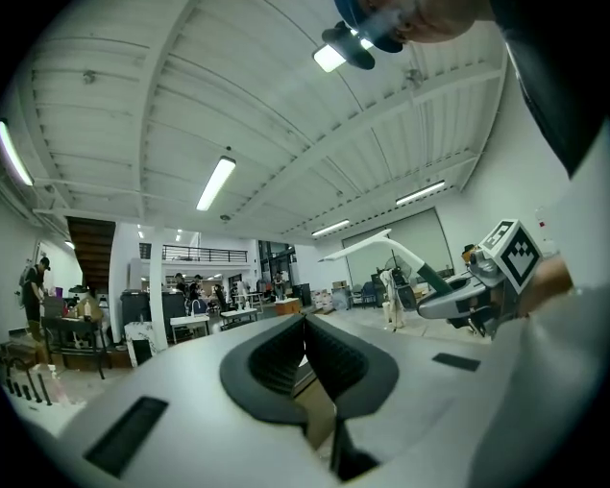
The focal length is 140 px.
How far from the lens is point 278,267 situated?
208.37 inches

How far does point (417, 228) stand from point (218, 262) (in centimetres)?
713.4

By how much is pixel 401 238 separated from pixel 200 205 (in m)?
5.34

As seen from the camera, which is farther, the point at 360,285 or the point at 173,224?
the point at 360,285

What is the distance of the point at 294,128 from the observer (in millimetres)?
1406

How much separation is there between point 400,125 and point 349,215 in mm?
2800

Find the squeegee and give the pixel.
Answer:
(368, 243)

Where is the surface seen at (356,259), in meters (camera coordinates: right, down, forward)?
(1.857, 0.569, 5.020)

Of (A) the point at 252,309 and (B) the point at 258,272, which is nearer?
(A) the point at 252,309

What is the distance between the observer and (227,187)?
2161 mm

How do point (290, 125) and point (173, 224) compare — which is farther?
point (173, 224)

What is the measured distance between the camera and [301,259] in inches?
228.16

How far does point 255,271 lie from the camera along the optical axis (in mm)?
5174

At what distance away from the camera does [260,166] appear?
1900 millimetres

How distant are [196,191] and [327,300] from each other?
4.85 metres

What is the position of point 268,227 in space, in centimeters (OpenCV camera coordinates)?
(-105.4, -48.7, 410.6)

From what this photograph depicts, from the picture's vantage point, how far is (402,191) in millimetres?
3209

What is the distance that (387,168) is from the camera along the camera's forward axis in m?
2.32
